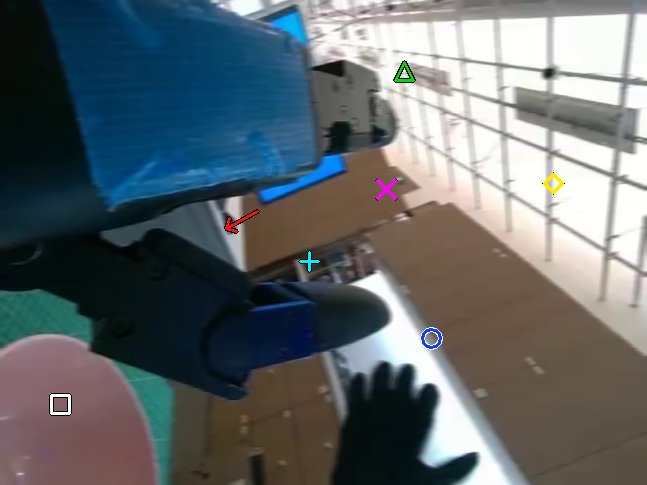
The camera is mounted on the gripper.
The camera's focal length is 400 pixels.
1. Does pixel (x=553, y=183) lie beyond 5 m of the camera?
Nope.
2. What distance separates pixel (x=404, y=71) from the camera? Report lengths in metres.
Seen from the camera, pixel (x=404, y=71) lies at a depth of 5.01 m.
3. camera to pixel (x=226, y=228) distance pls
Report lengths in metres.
Measured from the camera, pixel (x=226, y=228) is 1.30 m away.
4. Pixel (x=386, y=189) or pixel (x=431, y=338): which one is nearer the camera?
Of pixel (x=431, y=338) and pixel (x=386, y=189), the one nearer the lens is pixel (x=431, y=338).
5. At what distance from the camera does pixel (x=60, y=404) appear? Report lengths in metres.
Pixel (x=60, y=404) sits 0.32 m from the camera.
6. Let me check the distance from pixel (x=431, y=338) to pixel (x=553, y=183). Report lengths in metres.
Measured in 3D, the distance from pixel (x=431, y=338) to pixel (x=553, y=183) is 1.82 m.
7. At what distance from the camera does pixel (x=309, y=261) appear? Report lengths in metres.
From where the picture was taken, pixel (x=309, y=261) is about 4.43 m away.
